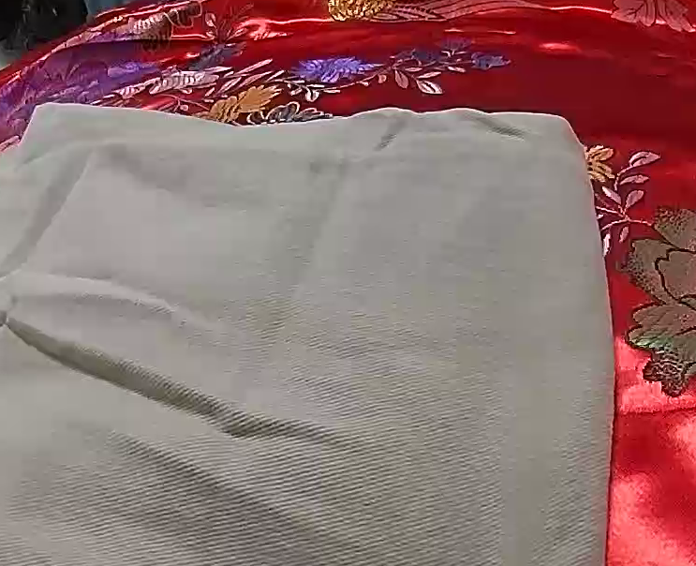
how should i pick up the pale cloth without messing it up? grip it gently through all its layers near an edge and lift slowly so it doesn't bunch up or unfold.
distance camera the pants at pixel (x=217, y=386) Roughly 12.9cm from the viewpoint.
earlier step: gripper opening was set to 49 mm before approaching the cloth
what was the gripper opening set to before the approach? it was set to 49 mm.
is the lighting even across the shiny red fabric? no, it has bright glossy patches in some spots and darker areas in others.
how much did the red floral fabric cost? can't tell from the photo
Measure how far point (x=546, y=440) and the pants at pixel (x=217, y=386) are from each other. It's about 7.5cm.
